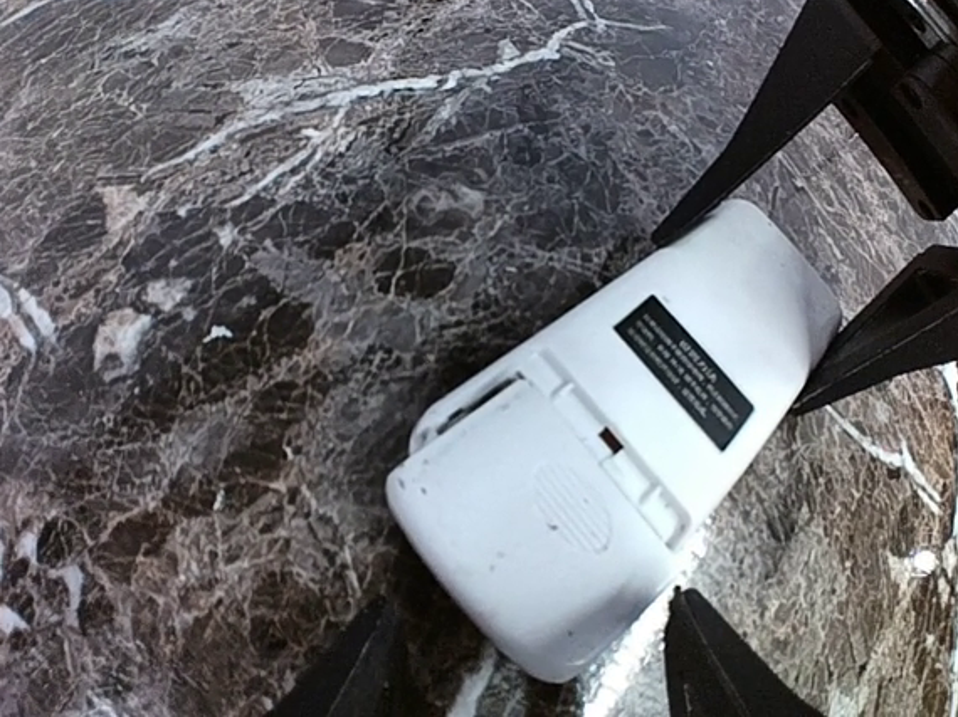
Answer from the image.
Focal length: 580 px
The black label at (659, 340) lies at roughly 13 cm from the camera.
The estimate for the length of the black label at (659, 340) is 4 cm.
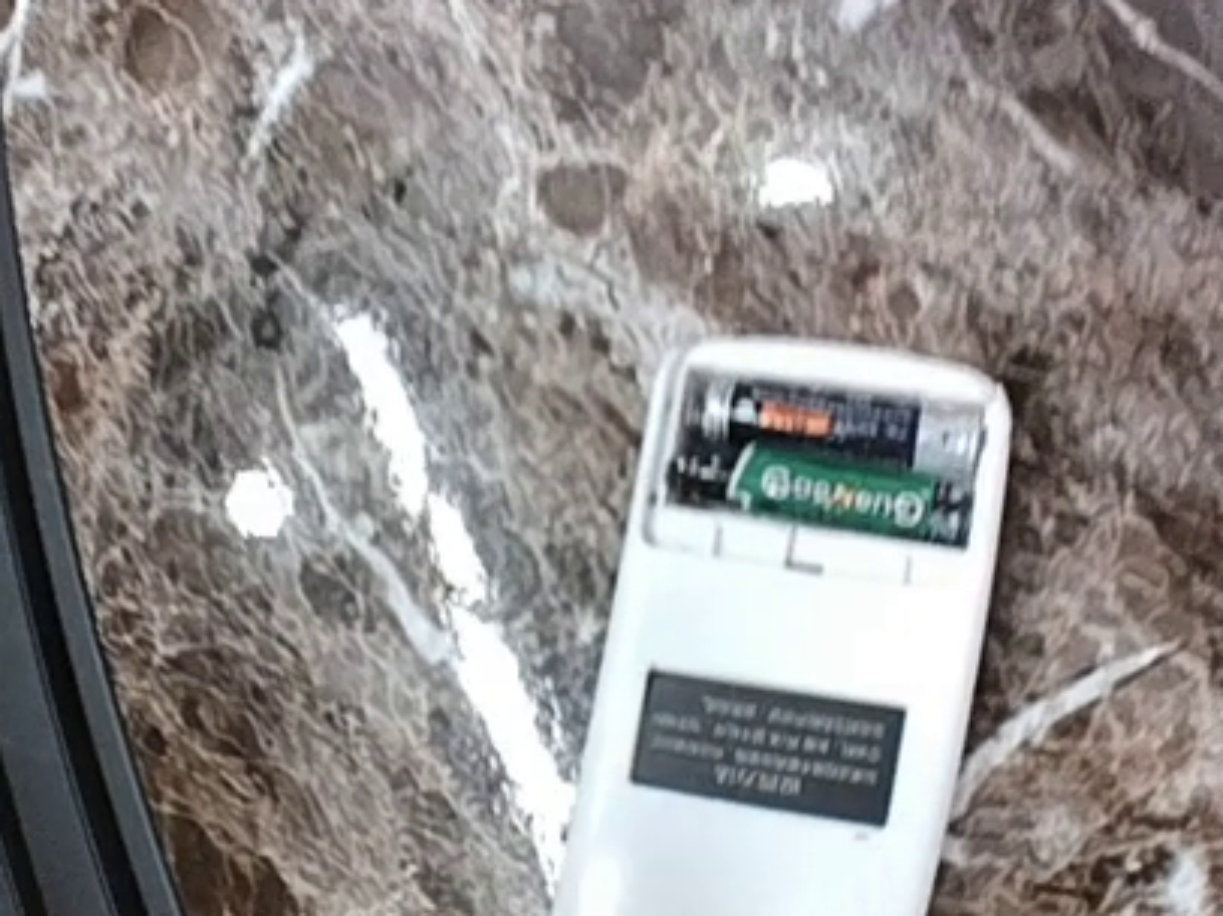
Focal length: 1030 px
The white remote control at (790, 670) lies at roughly 14 cm from the camera.
